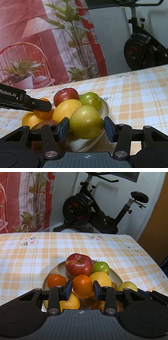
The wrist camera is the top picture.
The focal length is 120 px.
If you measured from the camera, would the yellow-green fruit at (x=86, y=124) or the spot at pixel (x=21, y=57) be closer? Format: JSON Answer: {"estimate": "yellow-green fruit at (x=86, y=124)"}
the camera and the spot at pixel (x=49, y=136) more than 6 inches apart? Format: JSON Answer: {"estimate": false}
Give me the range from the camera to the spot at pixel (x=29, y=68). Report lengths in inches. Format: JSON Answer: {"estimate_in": 28.7}
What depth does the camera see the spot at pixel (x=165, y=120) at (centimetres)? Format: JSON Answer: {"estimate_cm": 15.5}
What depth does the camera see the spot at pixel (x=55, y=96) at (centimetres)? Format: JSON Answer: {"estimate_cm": 26.2}
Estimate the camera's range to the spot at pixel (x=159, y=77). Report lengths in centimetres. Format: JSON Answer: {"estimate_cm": 29.8}
